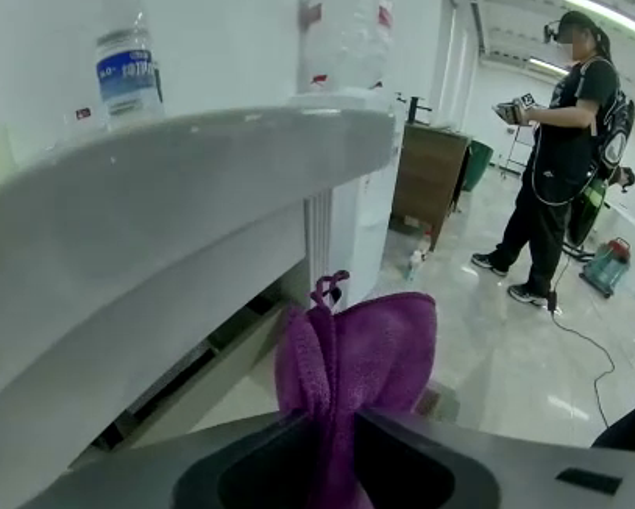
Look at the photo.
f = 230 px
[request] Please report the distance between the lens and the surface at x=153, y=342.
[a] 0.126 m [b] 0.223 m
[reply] a
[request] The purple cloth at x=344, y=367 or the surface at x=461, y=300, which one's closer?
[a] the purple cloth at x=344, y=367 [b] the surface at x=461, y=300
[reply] a
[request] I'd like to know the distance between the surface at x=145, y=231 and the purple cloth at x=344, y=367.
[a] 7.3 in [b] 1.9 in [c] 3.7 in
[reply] c
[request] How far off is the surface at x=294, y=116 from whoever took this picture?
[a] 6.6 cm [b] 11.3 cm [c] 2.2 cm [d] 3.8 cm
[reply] b
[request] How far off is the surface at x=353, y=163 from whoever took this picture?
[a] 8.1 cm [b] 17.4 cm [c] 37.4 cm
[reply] b
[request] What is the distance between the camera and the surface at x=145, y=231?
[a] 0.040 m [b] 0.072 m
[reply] b
